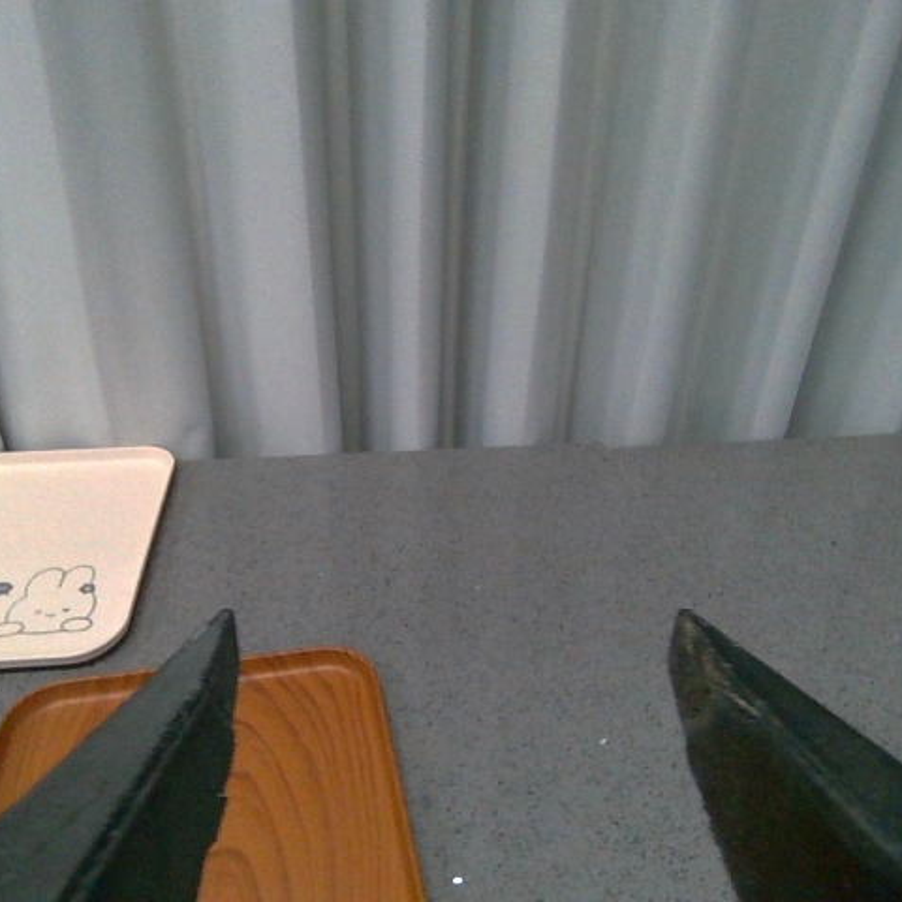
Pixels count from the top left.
Tell me the sideways distance I'd have to cover to line up with the orange tray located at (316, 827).
(A) 4 cm to the right
(B) 4 cm to the left
B

How far ahead of the fingertips, along the approach axis, is the orange tray?
(A) 8 cm
(B) 16 cm
B

